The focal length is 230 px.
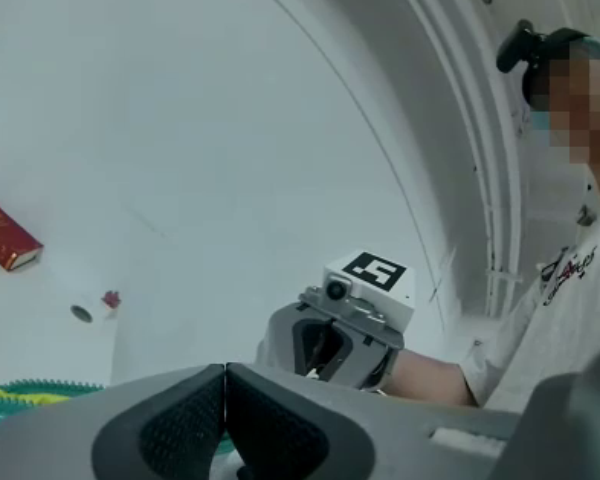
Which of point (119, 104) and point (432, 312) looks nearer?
point (119, 104)

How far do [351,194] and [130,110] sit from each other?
0.995 m

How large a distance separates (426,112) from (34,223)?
2.403 m

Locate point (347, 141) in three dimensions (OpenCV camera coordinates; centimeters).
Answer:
(24.3, -47.1, 111.7)

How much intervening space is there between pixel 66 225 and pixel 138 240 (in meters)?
0.224

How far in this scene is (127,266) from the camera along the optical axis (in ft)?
1.841

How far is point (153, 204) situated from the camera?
1.964ft

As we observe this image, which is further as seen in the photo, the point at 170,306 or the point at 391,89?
the point at 391,89

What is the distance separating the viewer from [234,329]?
0.824m

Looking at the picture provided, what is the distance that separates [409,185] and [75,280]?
1.807m

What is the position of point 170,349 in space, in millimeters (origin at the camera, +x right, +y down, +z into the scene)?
(-432, 390, 667)

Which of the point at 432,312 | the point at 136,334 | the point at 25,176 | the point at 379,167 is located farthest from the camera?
the point at 432,312

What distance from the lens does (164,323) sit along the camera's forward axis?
0.648 metres

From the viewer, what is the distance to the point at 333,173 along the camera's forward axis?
1070mm

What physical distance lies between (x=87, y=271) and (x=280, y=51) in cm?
111.7

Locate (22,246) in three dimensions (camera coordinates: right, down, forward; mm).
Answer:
(-658, 10, 300)

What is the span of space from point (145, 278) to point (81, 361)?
34.1 centimetres

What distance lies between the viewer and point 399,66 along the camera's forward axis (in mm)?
1461

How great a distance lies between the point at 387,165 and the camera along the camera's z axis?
1348mm

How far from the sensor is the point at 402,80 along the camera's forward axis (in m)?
1.478

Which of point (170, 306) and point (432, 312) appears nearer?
point (170, 306)

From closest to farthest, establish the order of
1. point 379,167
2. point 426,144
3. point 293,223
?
1. point 293,223
2. point 379,167
3. point 426,144

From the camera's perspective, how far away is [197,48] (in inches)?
24.72
